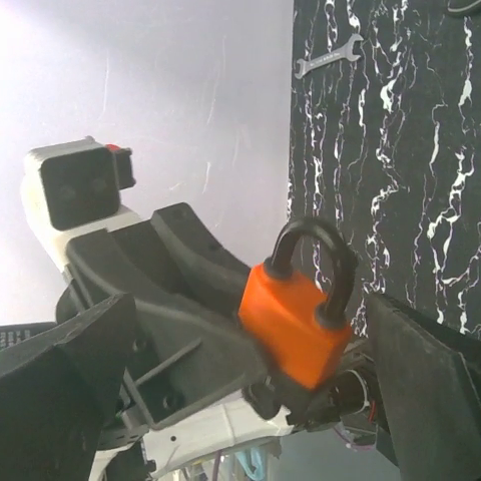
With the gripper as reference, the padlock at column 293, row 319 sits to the right.
